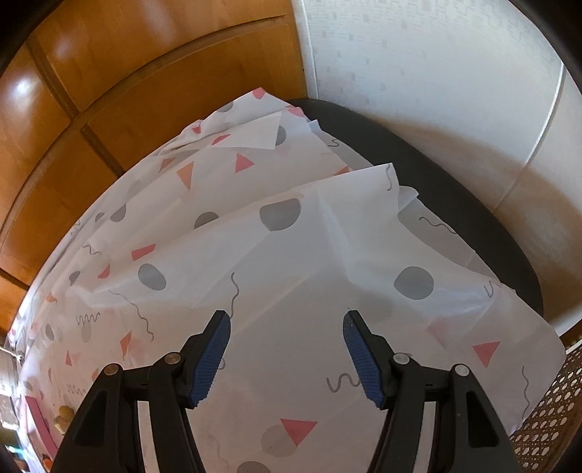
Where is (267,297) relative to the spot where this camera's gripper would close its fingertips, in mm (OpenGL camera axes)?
(-16, 2, -51)

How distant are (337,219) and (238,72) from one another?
1.055 feet

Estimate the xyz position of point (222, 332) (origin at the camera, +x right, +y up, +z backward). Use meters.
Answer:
(-0.031, -0.038, -0.102)

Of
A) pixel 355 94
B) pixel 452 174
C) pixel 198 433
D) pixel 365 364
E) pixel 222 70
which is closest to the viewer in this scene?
pixel 365 364

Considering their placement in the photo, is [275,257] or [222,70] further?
[222,70]

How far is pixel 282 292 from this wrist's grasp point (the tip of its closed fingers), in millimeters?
51

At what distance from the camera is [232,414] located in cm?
14.4

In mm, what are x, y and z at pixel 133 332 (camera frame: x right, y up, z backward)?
(-163, -83, -189)

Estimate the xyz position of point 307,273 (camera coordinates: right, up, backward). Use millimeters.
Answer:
(17, -15, -179)

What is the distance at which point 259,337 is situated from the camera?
6.65 inches

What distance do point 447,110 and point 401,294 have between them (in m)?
0.237

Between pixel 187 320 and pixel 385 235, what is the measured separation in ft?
0.611

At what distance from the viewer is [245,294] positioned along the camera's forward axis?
18.2 centimetres

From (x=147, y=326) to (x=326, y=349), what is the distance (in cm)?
17.4

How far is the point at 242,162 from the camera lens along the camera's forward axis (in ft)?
0.804

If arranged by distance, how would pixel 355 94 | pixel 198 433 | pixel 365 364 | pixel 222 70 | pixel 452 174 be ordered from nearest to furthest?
pixel 365 364, pixel 198 433, pixel 452 174, pixel 222 70, pixel 355 94

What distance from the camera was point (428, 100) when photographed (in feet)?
0.626

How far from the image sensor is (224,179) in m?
0.244

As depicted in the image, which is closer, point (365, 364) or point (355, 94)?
point (365, 364)

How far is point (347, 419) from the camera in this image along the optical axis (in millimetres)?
130

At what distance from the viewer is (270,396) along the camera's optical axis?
5.84 inches

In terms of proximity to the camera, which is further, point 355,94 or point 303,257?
point 355,94

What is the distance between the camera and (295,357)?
0.159 metres

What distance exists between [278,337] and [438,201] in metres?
0.218

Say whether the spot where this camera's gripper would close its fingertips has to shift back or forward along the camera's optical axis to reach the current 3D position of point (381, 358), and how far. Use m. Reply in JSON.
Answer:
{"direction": "back", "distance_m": 0.055}

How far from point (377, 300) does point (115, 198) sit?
1.292 feet

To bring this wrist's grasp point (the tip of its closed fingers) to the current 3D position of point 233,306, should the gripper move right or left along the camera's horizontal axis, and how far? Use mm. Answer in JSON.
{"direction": "left", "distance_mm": 45}
